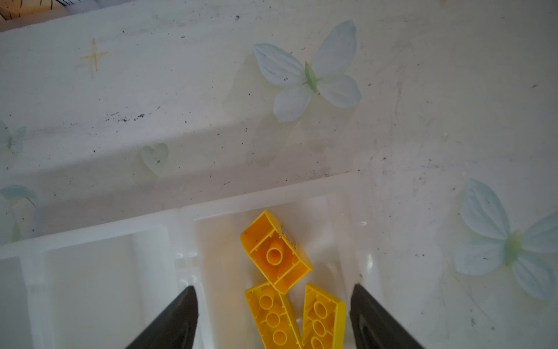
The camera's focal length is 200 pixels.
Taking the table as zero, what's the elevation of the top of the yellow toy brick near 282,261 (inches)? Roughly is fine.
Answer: 2 in
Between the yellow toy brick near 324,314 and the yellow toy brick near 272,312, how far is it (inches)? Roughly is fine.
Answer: 2 in
